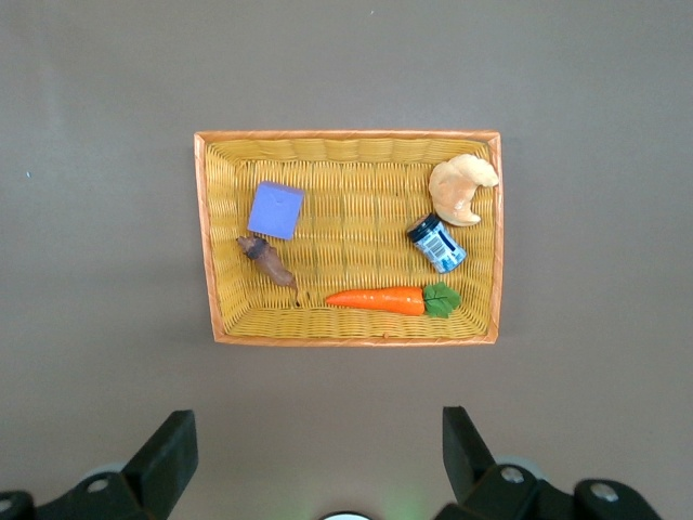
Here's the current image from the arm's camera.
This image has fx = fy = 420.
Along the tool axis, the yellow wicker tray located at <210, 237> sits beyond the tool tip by 39 centimeters.
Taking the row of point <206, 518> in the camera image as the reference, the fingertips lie above it.
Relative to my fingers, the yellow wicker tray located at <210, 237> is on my left.
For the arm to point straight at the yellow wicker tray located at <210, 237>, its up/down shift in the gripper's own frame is 5 centimeters up.
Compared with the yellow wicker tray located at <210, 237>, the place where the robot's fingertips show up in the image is lower.
